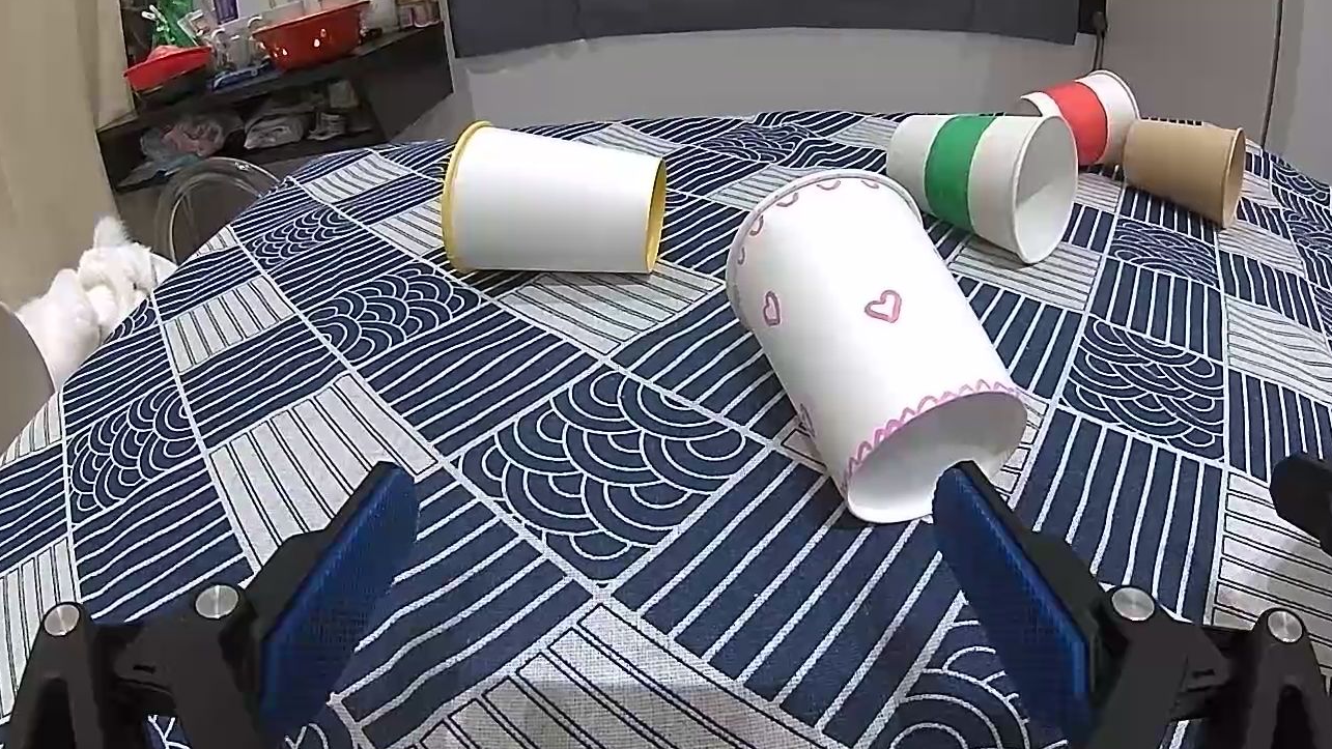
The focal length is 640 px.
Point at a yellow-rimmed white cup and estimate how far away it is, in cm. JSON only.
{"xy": [556, 217], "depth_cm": 26.7}
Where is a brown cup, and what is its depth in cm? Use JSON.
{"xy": [1183, 170], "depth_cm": 31.8}
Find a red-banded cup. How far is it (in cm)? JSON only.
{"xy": [1084, 113], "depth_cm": 36.8}
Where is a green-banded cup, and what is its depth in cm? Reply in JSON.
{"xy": [986, 185], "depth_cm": 27.3}
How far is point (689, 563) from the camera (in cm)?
15.9
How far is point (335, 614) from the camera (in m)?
0.075
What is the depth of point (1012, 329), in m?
0.239
